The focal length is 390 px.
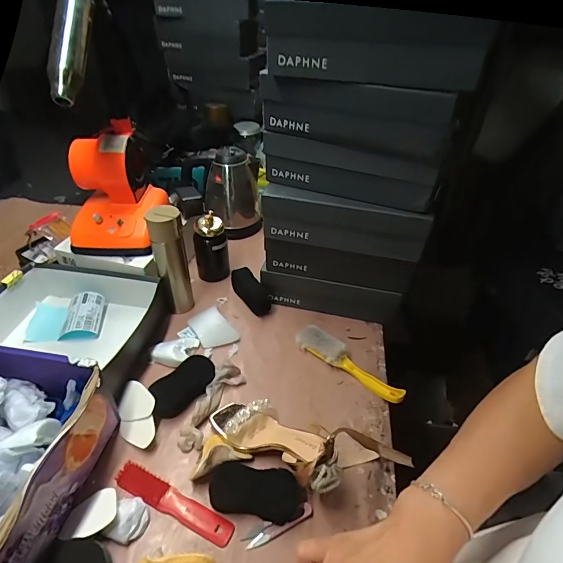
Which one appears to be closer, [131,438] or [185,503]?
[185,503]

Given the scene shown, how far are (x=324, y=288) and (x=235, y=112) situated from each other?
0.731 meters

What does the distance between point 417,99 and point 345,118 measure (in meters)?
0.100

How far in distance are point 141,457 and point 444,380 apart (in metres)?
1.021

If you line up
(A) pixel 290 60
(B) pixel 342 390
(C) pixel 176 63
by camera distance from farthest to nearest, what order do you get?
(C) pixel 176 63, (B) pixel 342 390, (A) pixel 290 60

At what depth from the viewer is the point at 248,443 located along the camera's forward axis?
607mm

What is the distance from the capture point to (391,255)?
0.692m

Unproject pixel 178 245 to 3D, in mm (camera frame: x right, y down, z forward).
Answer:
(-201, -69, 754)

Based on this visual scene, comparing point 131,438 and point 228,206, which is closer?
point 131,438

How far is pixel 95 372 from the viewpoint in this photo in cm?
55.5

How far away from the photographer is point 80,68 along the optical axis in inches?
23.80

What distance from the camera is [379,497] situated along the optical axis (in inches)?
22.44

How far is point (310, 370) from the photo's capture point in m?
0.737

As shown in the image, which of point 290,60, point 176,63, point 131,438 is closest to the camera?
point 290,60

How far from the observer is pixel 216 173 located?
978mm

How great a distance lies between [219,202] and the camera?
1012mm

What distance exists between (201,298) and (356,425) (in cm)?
44.0

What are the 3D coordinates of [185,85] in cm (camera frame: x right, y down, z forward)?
(-29.5, -60.2, 118.6)

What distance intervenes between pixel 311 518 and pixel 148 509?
230 millimetres

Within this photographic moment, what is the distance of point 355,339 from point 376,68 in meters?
0.503

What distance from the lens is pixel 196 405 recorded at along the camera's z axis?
2.129ft

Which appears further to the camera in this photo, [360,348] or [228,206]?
[228,206]

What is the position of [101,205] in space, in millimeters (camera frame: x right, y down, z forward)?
(-381, -162, 820)
